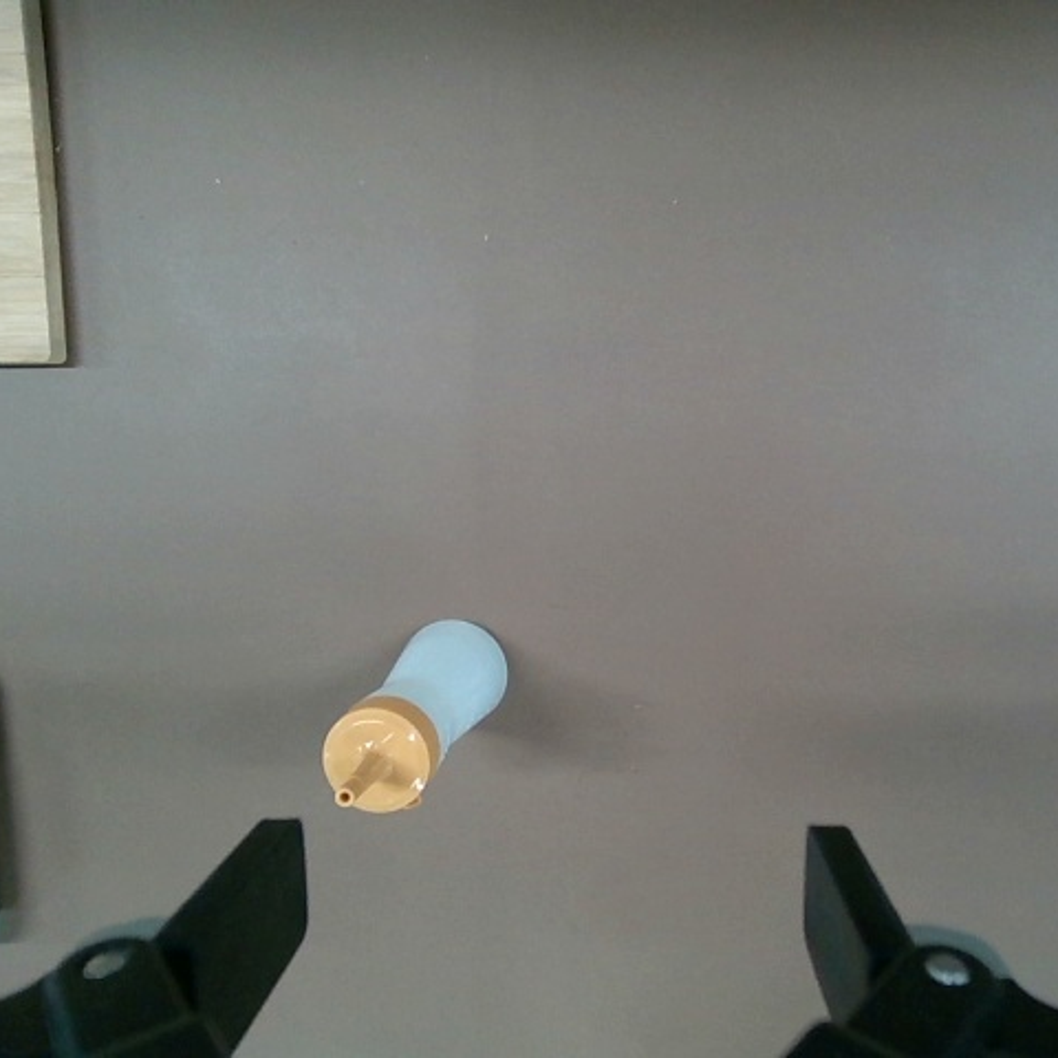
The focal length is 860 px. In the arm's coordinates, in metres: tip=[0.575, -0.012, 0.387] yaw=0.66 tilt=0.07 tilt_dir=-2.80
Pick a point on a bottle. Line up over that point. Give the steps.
Bottle: at (384, 748)
Where the gripper would land: (635, 568)
Error right in the image ≈ -0.113 m
Error up in the image ≈ -0.064 m
Image right, in the arm's axes = (cos(yaw), sin(yaw)) = (cos(0.66), sin(0.66)) = (0.790, 0.613)
Image up, in the arm's axes = (-sin(yaw), cos(yaw)) = (-0.613, 0.790)
Move = error right × image right + error up × image up = -0.113 × (0.790, 0.613) + (-0.064) × (-0.613, 0.790) = (-0.050, -0.120) m
Target = tip + move = (0.575, -0.012) + (-0.050, -0.120) = (0.525, -0.132) m
Length of the move = √((-0.050)² + (-0.120)²) = 0.130 m
Lined up before the move (within 0.02 m)? 0.130 ≥ 0.02, so no
